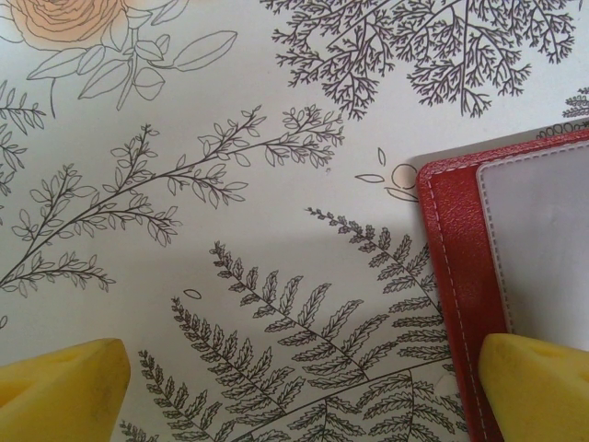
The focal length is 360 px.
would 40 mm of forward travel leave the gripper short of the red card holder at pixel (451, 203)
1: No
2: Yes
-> 1
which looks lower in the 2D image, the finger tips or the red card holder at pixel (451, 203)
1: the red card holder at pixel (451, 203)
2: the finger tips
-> 2
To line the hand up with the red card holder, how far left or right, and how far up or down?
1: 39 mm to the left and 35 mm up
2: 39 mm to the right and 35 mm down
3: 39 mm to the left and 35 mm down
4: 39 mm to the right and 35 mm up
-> 4
